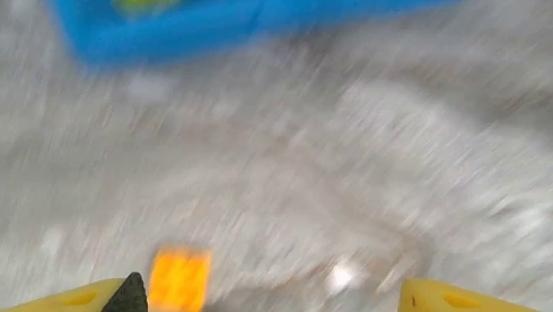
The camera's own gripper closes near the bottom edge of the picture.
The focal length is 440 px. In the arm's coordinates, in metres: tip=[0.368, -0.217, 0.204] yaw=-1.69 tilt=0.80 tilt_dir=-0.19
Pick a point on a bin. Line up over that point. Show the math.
Bin: pixel (191, 36)
Going straight down, the gripper lands at: (246, 300)
Error right in the image ≈ -0.036 m
Error up in the image ≈ 0.149 m
Image right, in the arm's axes = (cos(yaw), sin(yaw)) = (cos(-1.69), sin(-1.69)) = (-0.119, -0.993)
Image up, in the arm's axes = (-sin(yaw), cos(yaw)) = (0.993, -0.119)
Move = error right · image right + error up · image up = -0.036 · (-0.119, -0.993) + 0.149 · (0.993, -0.119) = (0.152, 0.018) m
Target = tip + move = (0.368, -0.217) + (0.152, 0.018) = (0.520, -0.199) m
Length of the move = √(0.152² + 0.018²) = 0.153 m
Lined up already (within 0.02 m)? 0.153 ≥ 0.02, so no
